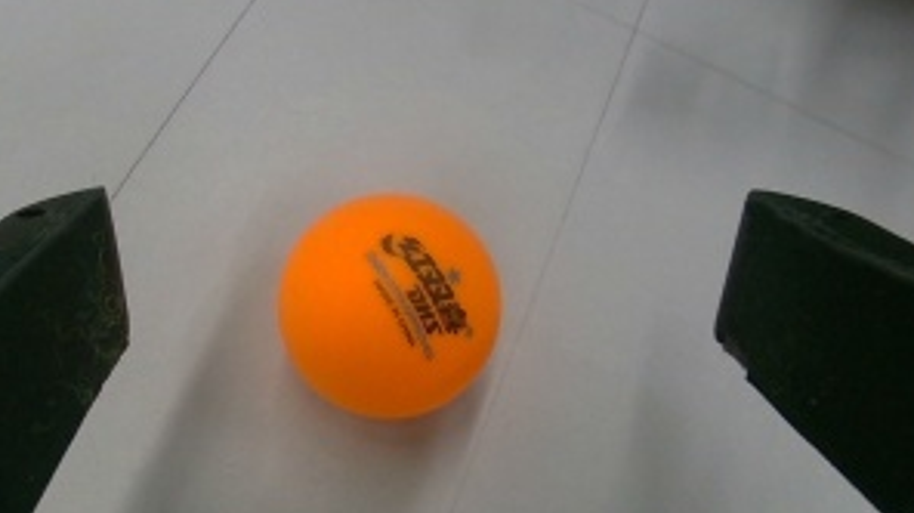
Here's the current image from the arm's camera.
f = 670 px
Estimate the camera's range to the orange ball. Give it in inches. about 4.1 inches
How wide does the hand have to open to take the orange ball (inches)? about 1.5 inches
